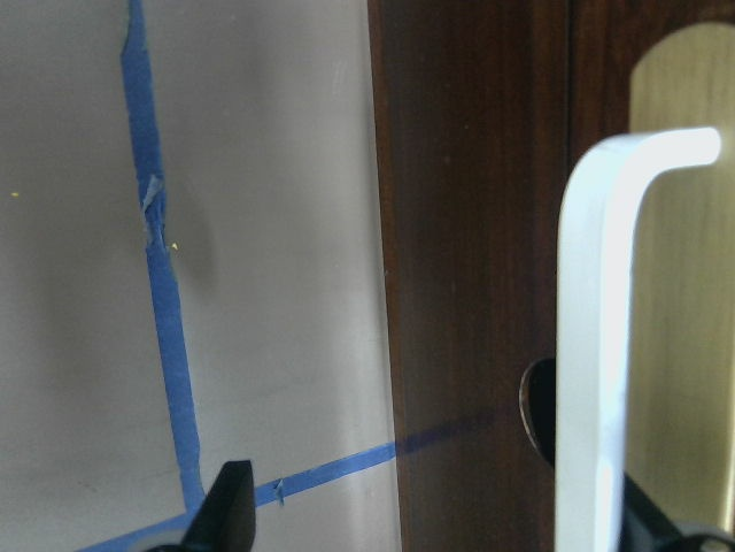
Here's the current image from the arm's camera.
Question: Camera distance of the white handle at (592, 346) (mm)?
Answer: 123 millimetres.

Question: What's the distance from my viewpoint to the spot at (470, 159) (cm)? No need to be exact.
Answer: 20 centimetres.

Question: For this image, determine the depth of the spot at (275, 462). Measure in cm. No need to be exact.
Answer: 27 centimetres.

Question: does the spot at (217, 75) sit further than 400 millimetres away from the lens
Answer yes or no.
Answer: No.

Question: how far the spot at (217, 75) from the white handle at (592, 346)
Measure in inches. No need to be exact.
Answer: 7 inches.

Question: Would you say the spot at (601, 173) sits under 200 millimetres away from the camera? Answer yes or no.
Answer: Yes.

